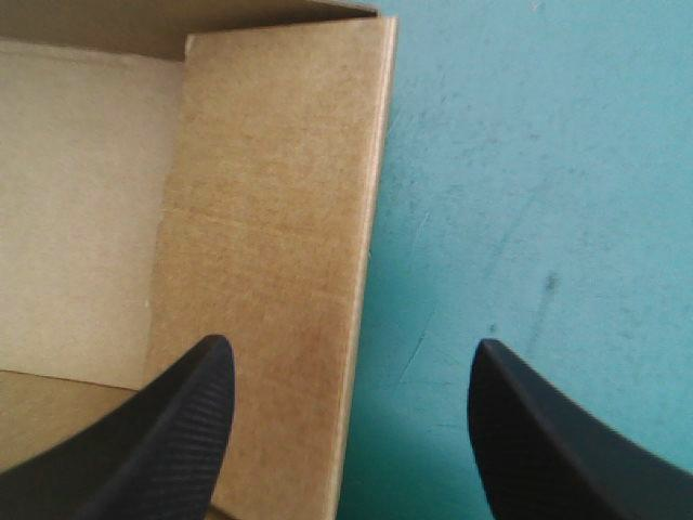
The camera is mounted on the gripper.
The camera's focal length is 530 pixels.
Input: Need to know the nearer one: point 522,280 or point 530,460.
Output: point 530,460
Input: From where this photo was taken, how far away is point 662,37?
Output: 28.1cm
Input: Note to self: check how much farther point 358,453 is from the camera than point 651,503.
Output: 21.9cm
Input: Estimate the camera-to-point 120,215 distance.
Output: 28.9cm
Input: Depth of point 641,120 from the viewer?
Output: 27.9cm
